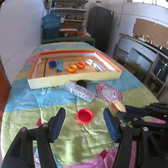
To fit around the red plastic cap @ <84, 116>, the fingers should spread 0.031 meters.
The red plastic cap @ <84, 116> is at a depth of 0.153 meters.
